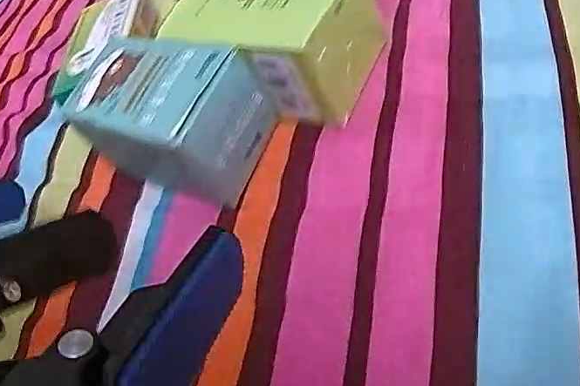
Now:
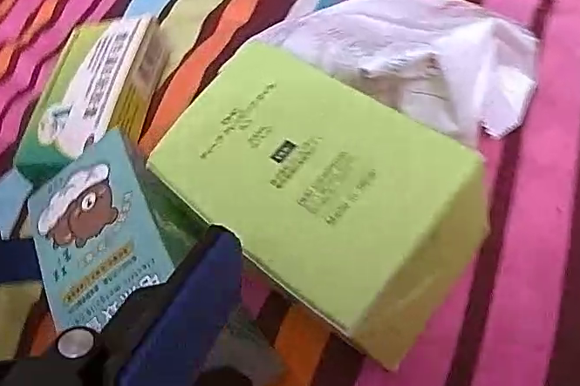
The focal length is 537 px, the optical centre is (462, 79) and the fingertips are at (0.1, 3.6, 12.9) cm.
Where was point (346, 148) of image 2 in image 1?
out of view
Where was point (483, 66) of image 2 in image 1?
out of view
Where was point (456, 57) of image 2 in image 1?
out of view
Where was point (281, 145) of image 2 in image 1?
out of view
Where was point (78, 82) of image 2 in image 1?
[95, 33]
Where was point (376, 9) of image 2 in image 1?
out of view
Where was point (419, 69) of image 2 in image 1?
out of view
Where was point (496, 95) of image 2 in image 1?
out of view
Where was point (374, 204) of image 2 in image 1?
out of view
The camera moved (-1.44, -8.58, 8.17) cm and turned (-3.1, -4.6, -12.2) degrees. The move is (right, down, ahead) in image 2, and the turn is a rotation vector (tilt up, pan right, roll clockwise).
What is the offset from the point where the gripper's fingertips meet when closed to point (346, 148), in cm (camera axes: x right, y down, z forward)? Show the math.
In image 1: out of view, so can't triangulate
Depth: about 13.6 cm
Right of the camera = (x - centre x) * depth / focal length = (346 - 462) * 13.6 / 537 = -2.9 cm
Down from the camera = (y - centre y) * depth / focal length = (148 - 79) * 13.6 / 537 = 1.7 cm
Offset = (right, down, depth) - fingertips = (-2.9, 1.7, 13.6) - (0.1, 3.6, 12.9) = (-3.0, -1.9, 0.7) cm
Between the fingers? maybe
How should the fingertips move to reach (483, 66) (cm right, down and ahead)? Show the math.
In image 1: out of view, so can't triangulate
Depth: about 15.9 cm
Right of the camera = (x - centre x) * depth / focal length = (483 - 462) * 15.9 / 537 = 0.6 cm
Down from the camera = (y - centre y) * depth / focal length = (66 - 79) * 15.9 / 537 = -0.4 cm
Offset = (right, down, depth) - fingertips = (0.6, -0.4, 15.9) - (0.1, 3.6, 12.9) = (0.5, -4.0, 3.0) cm
Between the fingers? no
